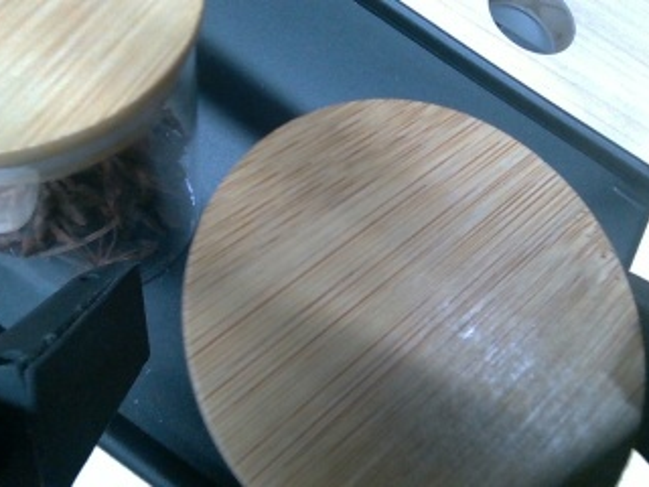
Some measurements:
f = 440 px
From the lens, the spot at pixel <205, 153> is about 156 millimetres away.
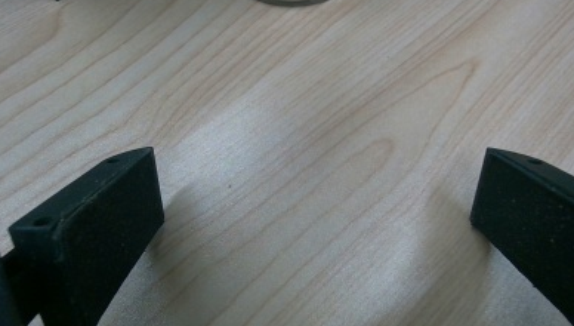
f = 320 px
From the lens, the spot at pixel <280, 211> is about 96 millimetres away.
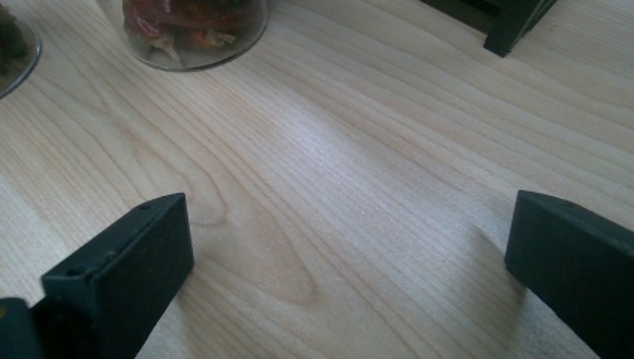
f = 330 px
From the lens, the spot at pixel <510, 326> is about 88 millimetres away.
